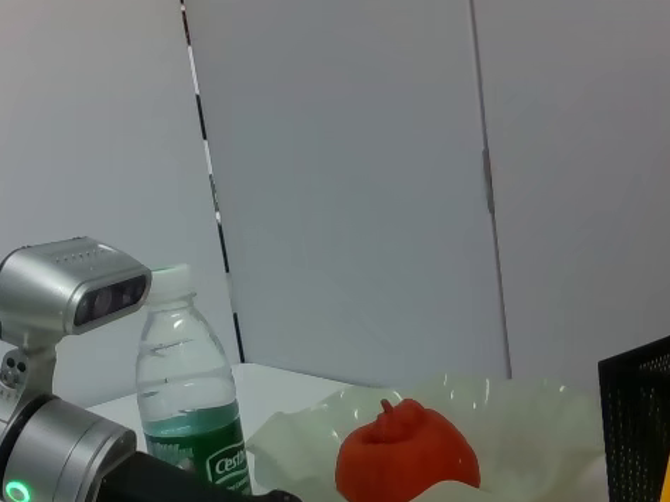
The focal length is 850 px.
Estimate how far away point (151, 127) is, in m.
0.941
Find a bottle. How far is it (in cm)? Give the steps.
Pixel: (187, 382)
Opposite edges: (137, 391), (232, 376)
Size in pixels = √((232 − 137)² + (391 − 376)²) = 96 px
True size ≈ 5.7 cm
Distance = focal length × true size ÷ size in pixels = 850 × 5.7 ÷ 96 = 50.5 cm
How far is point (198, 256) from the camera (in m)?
0.986
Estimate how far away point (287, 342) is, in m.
0.937
